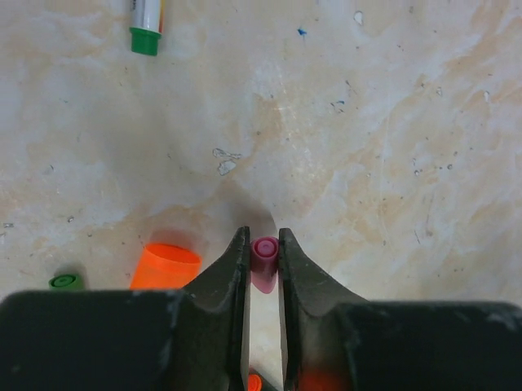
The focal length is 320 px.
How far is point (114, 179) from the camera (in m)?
0.130
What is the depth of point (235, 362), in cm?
6.8
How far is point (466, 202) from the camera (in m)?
0.184
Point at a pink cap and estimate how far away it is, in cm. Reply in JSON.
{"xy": [265, 248], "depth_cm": 13.3}
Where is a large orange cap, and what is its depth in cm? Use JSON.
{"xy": [167, 266], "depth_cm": 13.6}
